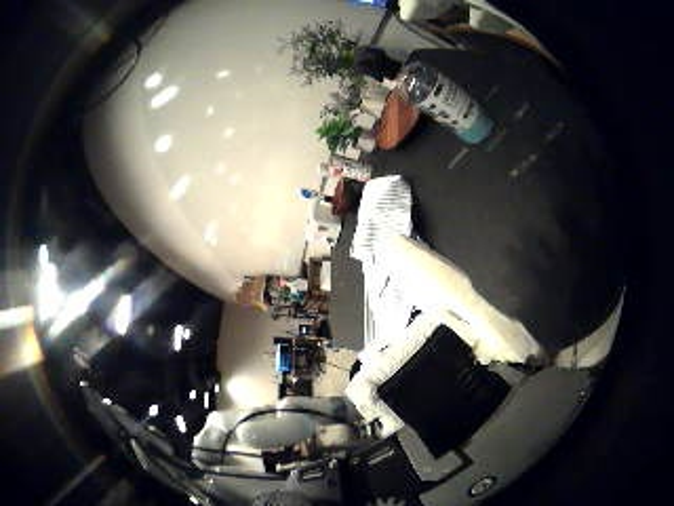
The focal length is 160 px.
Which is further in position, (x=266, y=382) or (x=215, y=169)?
(x=266, y=382)

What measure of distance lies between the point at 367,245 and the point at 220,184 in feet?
4.132

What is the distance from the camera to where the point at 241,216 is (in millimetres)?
1318

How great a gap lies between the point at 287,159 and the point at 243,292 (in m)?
2.244

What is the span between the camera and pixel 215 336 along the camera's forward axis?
14.195 ft

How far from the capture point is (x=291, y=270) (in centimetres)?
229.2

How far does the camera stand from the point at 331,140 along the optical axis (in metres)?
0.543

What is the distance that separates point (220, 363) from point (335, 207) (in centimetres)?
646.6

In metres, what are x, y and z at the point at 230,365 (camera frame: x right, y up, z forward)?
(-3.507, -3.877, 3.925)

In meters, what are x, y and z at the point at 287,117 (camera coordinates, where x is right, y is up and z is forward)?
(-0.253, 0.694, 0.664)

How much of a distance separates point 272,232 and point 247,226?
26.2 centimetres

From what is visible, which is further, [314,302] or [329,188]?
[314,302]

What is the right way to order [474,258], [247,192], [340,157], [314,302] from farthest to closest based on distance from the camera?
[314,302] > [247,192] > [340,157] > [474,258]

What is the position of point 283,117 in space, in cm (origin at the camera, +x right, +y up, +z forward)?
(-27.6, 69.5, 66.0)

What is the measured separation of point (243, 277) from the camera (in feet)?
8.650

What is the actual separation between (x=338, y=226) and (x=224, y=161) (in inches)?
35.01

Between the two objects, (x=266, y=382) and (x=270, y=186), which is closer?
(x=270, y=186)

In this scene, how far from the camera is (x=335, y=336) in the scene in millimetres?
726

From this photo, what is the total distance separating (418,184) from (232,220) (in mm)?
1571

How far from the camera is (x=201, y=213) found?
1.255 metres

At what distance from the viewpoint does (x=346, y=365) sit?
7.776 feet

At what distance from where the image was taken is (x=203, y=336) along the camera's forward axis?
3.643 meters

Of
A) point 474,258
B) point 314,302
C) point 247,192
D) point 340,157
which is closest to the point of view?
point 474,258
